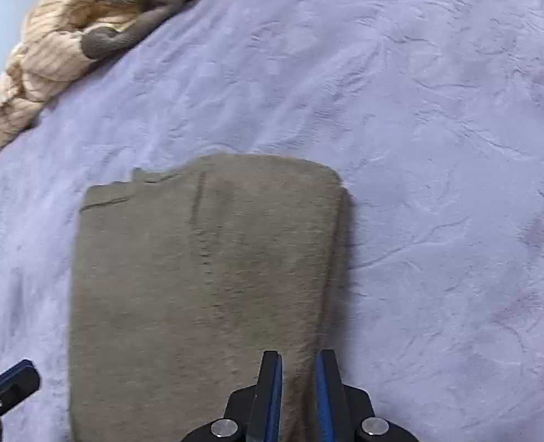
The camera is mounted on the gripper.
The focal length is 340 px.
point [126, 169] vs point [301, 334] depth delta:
151 mm
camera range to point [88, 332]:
219 mm
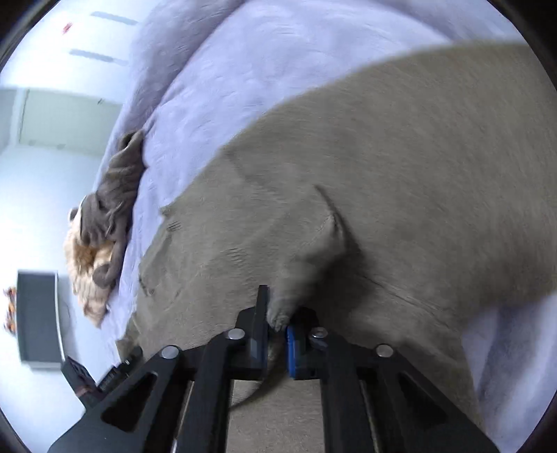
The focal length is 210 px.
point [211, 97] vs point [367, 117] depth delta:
122 mm
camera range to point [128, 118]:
364 mm
